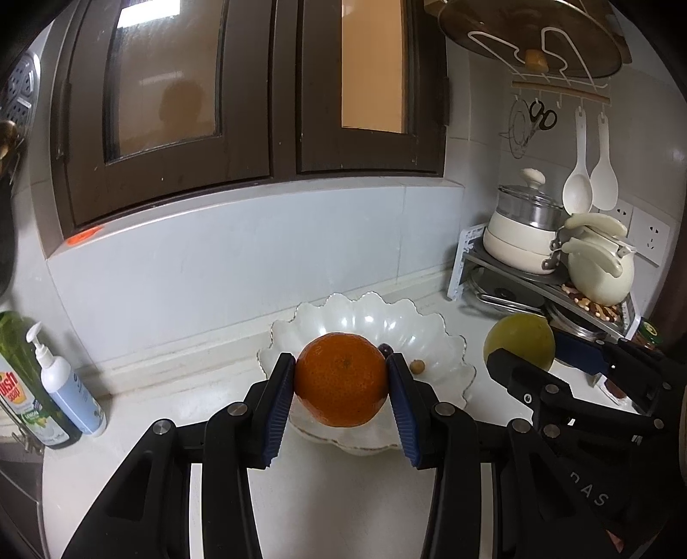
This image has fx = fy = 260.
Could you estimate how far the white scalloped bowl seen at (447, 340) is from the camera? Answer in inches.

14.7 inches

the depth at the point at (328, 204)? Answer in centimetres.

38.1 centimetres

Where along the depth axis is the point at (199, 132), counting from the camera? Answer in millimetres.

303 millimetres

